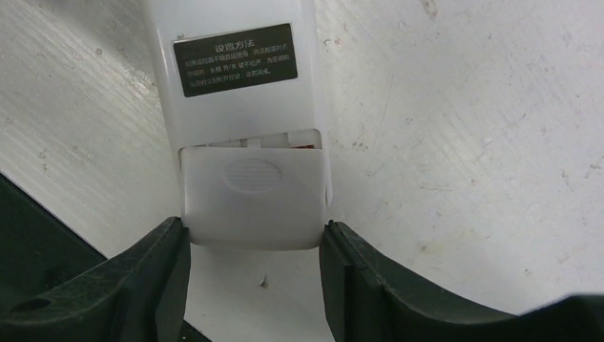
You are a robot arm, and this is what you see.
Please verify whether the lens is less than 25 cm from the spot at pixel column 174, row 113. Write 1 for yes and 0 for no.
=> 1
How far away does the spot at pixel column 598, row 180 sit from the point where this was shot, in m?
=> 0.181 m
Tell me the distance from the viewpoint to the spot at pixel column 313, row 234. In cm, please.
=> 13.8 cm
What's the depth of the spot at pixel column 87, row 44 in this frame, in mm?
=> 138 mm
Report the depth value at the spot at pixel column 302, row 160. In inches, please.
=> 5.4 in
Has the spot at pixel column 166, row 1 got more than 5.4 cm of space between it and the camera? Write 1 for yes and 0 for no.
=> 1
